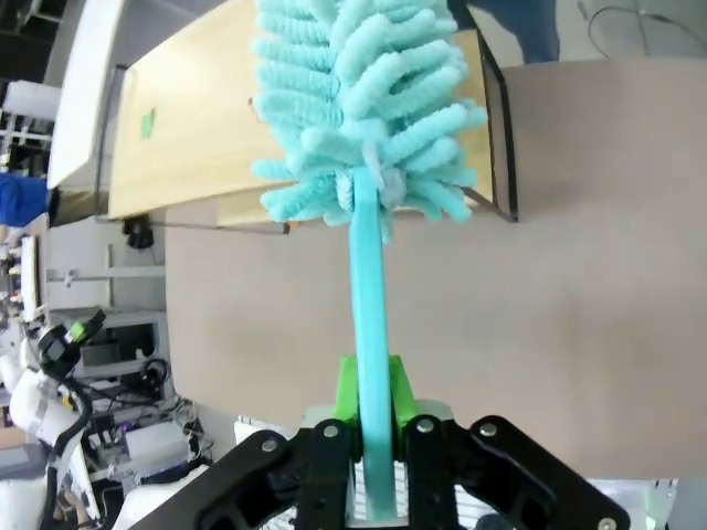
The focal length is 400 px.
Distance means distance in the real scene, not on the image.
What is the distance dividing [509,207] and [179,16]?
10.036ft

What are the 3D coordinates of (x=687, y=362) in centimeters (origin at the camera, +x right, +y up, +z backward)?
(44.6, -12.0, -38.5)

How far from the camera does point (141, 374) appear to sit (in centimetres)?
207.5

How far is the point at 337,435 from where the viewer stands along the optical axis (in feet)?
0.36

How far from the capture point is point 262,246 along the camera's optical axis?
2.448ft

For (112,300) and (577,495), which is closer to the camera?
(577,495)

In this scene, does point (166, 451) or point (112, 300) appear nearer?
point (166, 451)

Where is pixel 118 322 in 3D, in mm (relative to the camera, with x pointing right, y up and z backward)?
(-1346, -287, -1993)

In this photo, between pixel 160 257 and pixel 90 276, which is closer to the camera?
pixel 90 276

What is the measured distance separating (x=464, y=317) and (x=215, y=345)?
0.54 metres

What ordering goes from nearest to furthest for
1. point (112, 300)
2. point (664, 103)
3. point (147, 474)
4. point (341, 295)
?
point (664, 103), point (341, 295), point (147, 474), point (112, 300)

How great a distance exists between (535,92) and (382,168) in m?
0.48

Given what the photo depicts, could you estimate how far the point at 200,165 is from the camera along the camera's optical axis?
325 mm

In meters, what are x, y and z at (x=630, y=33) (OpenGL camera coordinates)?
(1.037, 0.897, -1.029)

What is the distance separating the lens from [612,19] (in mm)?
1056

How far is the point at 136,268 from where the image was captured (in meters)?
2.10

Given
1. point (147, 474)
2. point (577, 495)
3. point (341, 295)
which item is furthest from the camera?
point (147, 474)

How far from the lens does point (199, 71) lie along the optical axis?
1.090 feet

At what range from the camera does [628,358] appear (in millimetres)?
433

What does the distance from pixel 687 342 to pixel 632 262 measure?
0.457 feet

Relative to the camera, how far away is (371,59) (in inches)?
5.04

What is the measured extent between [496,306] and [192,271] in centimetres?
66.2

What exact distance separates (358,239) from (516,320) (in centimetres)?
45.2
